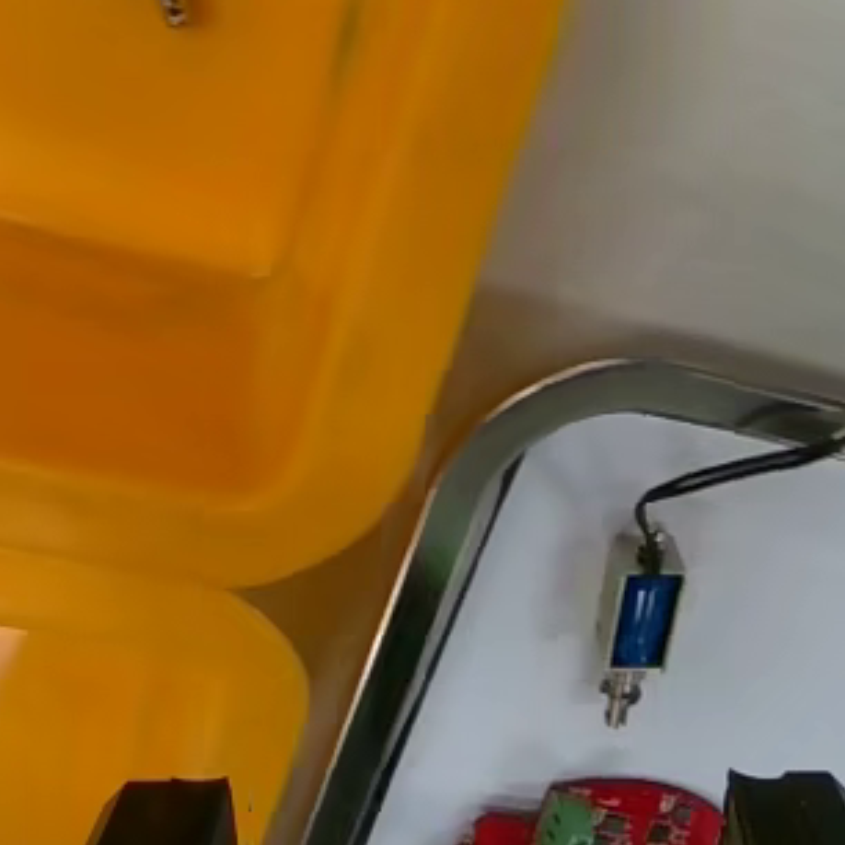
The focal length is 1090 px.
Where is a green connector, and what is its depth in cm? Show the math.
Location: (561, 832)
Edge pixels: (537, 839), (589, 839)
Apparent size = 589 - 537 = 52 px
Real size ≈ 1.4 cm
Distance from the camera = focal length * real size / apparent size = 1090 * 1.4 / 52 = 29.3 cm
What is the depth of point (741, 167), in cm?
21.6
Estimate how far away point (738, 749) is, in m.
0.284
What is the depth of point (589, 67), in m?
0.204
